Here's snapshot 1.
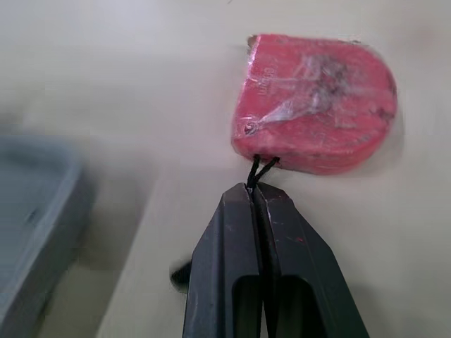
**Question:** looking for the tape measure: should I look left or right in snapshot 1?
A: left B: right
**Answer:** B: right

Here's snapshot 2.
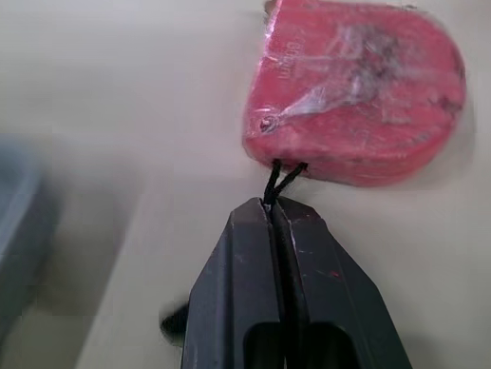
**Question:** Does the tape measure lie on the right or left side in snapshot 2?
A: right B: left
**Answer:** A: right

